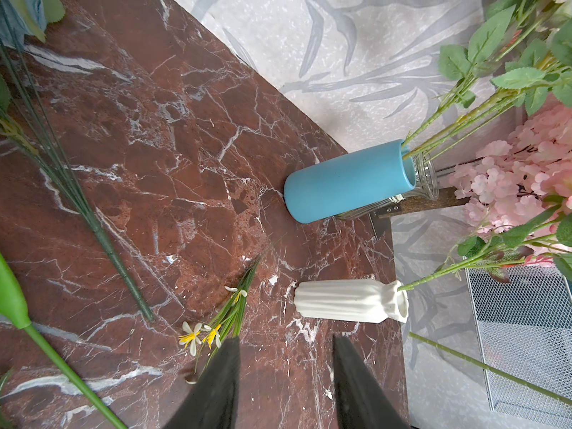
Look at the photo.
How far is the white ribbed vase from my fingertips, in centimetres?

28.1

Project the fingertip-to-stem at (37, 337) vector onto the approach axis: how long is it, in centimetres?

7.1

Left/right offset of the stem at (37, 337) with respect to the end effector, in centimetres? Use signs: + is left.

20.6

